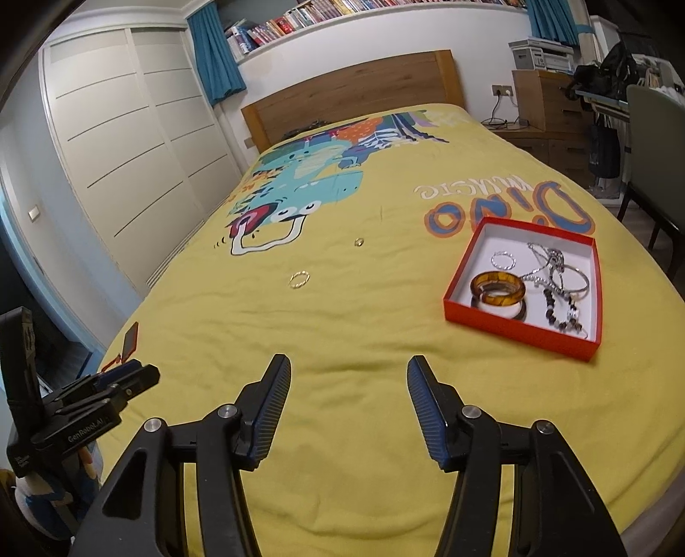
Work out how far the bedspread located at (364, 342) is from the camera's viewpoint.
32.8 centimetres.
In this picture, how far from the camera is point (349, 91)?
140.9 centimetres.
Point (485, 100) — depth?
131.3 centimetres.
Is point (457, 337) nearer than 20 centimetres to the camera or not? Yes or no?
No.
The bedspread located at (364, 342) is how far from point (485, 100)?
197.6 centimetres.
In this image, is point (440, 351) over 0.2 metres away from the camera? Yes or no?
Yes.
